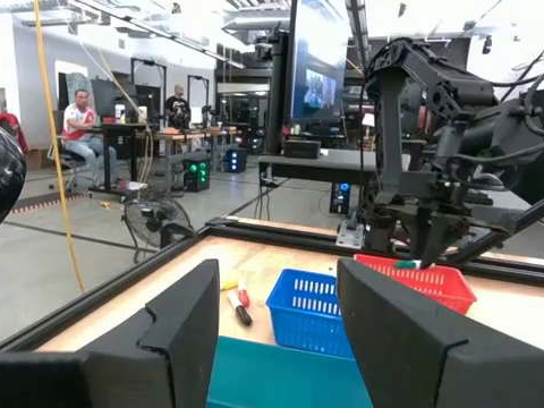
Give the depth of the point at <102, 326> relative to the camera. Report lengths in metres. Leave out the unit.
0.438

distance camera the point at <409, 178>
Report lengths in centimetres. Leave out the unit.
51.1

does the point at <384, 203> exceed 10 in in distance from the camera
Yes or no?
Yes.

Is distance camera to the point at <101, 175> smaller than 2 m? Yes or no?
No.

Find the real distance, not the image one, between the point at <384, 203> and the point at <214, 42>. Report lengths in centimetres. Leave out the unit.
457.1

